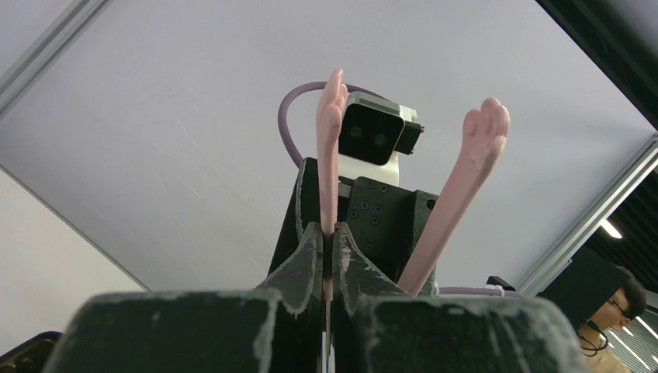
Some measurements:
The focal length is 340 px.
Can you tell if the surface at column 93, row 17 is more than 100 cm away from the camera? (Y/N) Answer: N
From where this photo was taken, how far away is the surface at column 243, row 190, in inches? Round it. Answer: 27 in
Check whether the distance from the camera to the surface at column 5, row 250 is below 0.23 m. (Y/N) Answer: N
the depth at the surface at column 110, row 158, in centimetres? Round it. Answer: 65 cm
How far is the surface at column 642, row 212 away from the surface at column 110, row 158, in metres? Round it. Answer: 4.41 m
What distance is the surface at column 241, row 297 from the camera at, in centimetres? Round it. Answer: 3 cm
